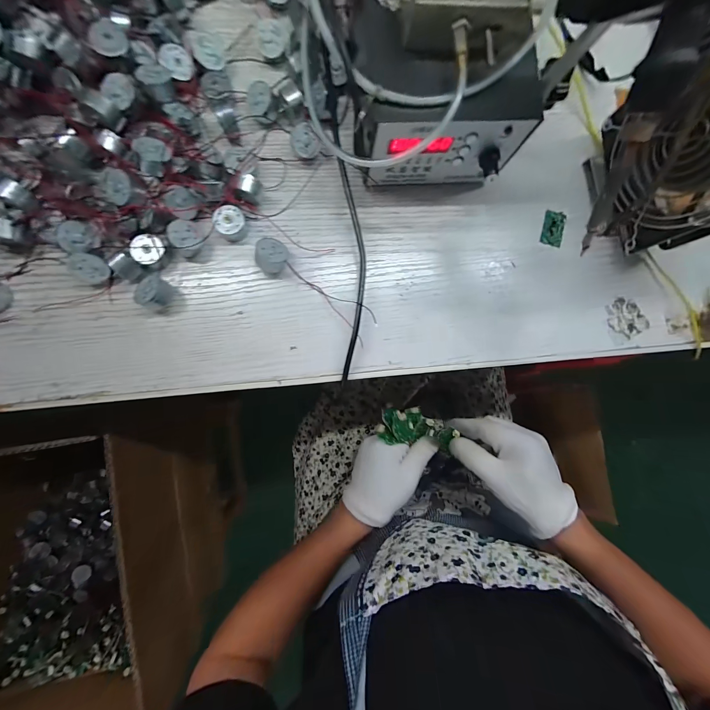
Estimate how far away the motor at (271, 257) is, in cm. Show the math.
Opposite edges: (270, 237), (270, 277)
True size ≈ 3.1 cm
Apparent size = 277 − 237 = 40 px
Focal length ≈ 300 px
Depth = focal length × true size ÷ apparent size = 300 × 3.1 ÷ 40 = 23.2 cm
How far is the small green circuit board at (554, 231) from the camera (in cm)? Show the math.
Opposite edges: (556, 211), (549, 246)
True size ≈ 3.1 cm
Apparent size = √((556 − 549)² + (246 − 211)²) = 36 px
Depth = focal length × true size ÷ apparent size = 300 × 3.1 ÷ 36 = 25.8 cm
